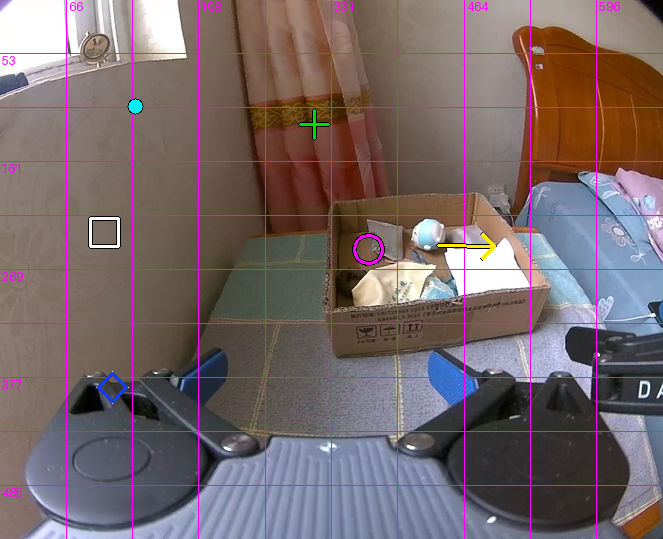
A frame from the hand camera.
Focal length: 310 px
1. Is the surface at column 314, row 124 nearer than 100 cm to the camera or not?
Yep
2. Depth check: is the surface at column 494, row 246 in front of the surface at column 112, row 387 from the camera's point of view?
Nope
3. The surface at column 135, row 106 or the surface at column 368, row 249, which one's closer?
surface at column 135, row 106
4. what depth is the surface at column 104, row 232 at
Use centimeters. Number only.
25
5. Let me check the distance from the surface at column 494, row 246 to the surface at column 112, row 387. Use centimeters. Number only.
47
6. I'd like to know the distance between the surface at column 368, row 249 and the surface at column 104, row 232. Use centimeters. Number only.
37
